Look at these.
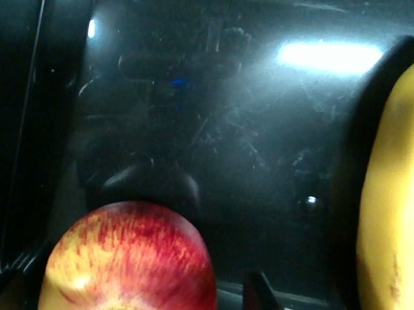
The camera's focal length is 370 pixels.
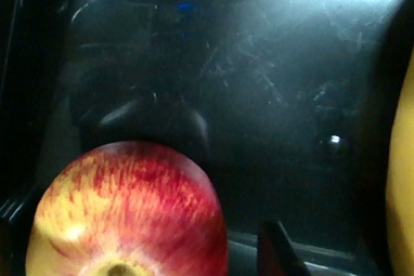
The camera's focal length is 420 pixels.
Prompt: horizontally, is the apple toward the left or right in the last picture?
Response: left

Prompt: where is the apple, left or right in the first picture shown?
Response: left

